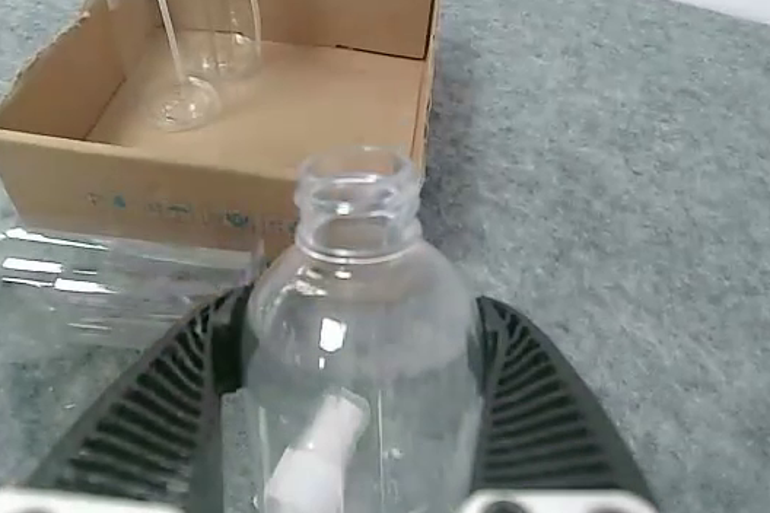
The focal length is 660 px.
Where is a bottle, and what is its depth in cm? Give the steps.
Location: (360, 316)
Opposite edges: (244, 335), (480, 335)
Size in pixels = 480 - 244 = 236 px
Real size ≈ 4.1 cm
Distance = focal length × real size / size in pixels = 660 × 4.1 / 236 = 11.5 cm
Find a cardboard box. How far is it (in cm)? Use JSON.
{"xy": [79, 153], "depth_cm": 21.2}
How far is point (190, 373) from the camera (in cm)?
10.2
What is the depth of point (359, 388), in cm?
10.8
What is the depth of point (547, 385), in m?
0.097
